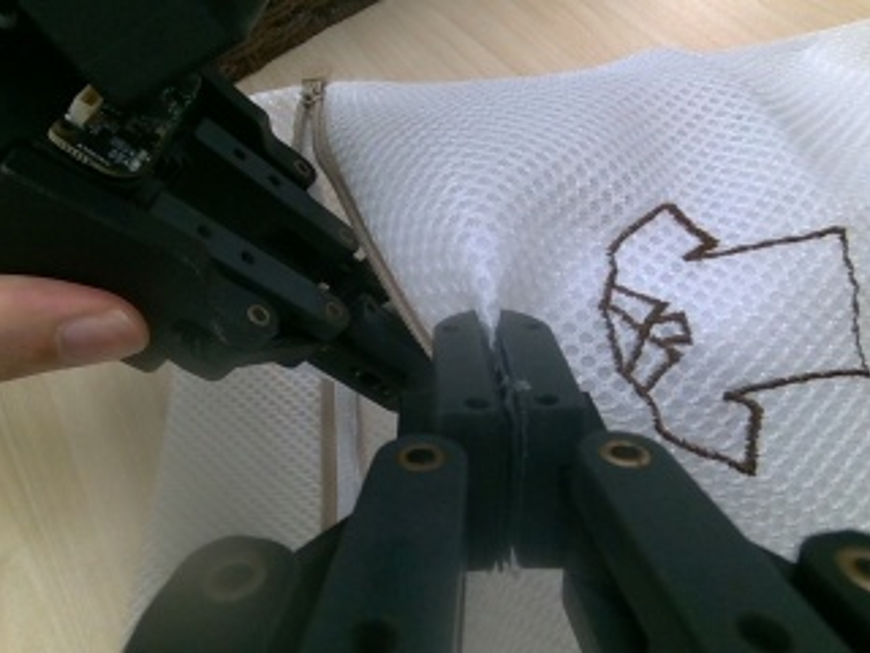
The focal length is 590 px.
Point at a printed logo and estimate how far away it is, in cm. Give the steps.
Location: (732, 319)
Edge pixels: (607, 326), (863, 360)
Apparent size = √((863 - 607)² + (360 - 326)²) = 258 px
True size ≈ 7.6 cm
Distance = focal length × true size / apparent size = 590 × 7.6 / 258 = 17.4 cm
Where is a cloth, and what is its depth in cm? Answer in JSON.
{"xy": [732, 210], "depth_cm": 17.9}
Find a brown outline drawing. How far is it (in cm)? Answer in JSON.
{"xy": [705, 251], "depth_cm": 17.3}
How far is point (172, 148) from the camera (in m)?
0.133
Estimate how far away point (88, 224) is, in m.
0.107
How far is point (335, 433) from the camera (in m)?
0.222
